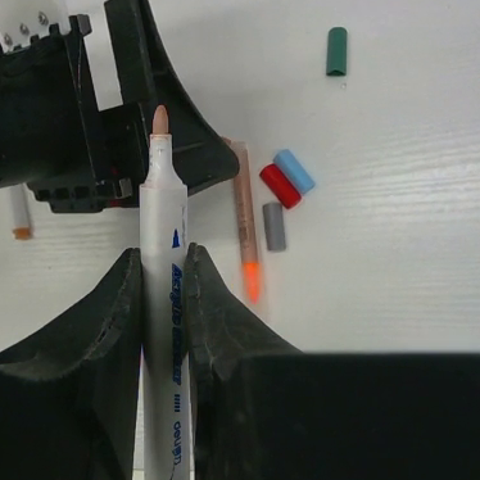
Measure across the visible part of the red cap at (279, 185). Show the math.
Physical size ≈ 3.0 cm
Endpoints: (266, 168), (295, 204)
Size in the image = √((295 - 266)² + (204 - 168)²) = 46 px
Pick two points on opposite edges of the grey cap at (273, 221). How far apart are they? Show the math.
Physical size ≈ 3.0 cm
Endpoints: (272, 203), (277, 250)
Size in the image = √((277 - 272)² + (250 - 203)²) = 47 px
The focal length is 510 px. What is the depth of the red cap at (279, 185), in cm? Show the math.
Depth = focal length × physical size / size in the image = 510 × 3.0 / 46 = 33.3 cm
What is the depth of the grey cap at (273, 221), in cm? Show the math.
Depth = focal length × physical size / size in the image = 510 × 3.0 / 47 = 32.6 cm
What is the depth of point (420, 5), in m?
0.326
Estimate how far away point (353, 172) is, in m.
0.323
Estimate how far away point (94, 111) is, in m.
0.236
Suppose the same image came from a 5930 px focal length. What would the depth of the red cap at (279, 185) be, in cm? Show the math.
Depth = focal length × physical size / size in the image = 5930 × 3.0 / 46 = 386.7 cm
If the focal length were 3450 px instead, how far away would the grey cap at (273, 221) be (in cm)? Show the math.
Depth = focal length × physical size / size in the image = 3450 × 3.0 / 47 = 220.2 cm
